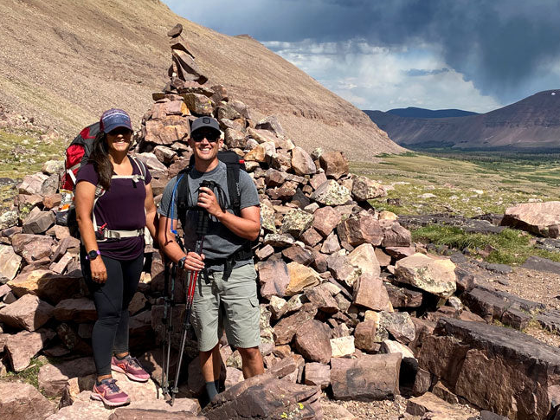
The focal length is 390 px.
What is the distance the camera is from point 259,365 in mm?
5160

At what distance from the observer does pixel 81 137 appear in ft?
17.8

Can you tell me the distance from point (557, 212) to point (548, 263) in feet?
16.5

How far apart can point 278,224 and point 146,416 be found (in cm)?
538

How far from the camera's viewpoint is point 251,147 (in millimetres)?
11372

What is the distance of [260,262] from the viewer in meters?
8.01

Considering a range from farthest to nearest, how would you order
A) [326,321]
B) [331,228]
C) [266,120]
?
1. [266,120]
2. [331,228]
3. [326,321]

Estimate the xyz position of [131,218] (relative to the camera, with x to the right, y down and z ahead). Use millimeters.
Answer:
(-1844, 107, 4850)

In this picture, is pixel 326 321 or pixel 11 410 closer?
pixel 11 410

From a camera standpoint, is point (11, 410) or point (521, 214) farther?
point (521, 214)

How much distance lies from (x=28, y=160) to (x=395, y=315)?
22226 mm

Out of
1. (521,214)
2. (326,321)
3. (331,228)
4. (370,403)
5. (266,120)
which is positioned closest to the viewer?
(370,403)

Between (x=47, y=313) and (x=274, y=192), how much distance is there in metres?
5.76

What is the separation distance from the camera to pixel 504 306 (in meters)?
8.81

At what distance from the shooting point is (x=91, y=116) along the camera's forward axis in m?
58.8

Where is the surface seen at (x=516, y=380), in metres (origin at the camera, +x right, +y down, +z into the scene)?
(3.18, 2.29, 5.26)

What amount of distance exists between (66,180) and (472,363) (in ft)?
20.8

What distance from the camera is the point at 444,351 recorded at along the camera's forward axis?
20.2 feet

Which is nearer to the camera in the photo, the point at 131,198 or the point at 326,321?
the point at 131,198

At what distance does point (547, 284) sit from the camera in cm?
1170

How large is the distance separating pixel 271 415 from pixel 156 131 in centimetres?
944

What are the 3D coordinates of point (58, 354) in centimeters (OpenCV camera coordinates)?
(-374, 244, 662)

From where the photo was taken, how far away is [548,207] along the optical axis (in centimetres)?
1757
